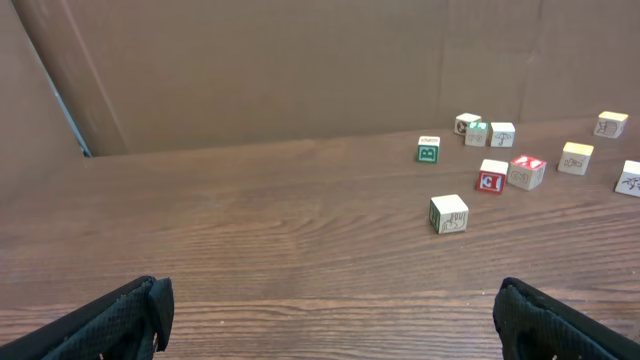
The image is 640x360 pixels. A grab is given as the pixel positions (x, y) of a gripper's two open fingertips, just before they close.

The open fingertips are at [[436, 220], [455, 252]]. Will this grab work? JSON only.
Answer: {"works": false, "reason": "finger_hits_object"}

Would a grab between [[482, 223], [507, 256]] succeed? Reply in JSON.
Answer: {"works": false, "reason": "misses"}

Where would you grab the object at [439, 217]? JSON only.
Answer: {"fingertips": [[423, 223], [470, 217]]}

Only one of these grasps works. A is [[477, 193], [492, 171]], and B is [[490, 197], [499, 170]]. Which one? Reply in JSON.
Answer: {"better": "A", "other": "blocked"}

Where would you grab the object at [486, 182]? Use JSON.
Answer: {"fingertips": [[472, 175], [513, 191]]}

